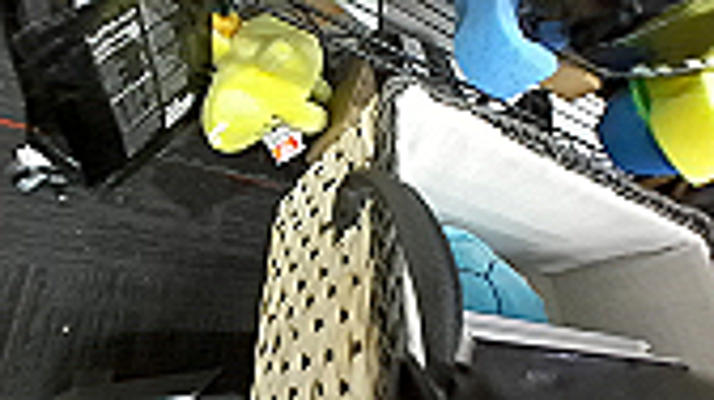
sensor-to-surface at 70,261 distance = 67.2 cm
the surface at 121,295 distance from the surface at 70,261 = 10.3 cm
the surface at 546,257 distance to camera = 43.0 cm
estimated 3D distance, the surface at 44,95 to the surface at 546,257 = 55.0 cm
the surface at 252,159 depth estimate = 68.8 cm
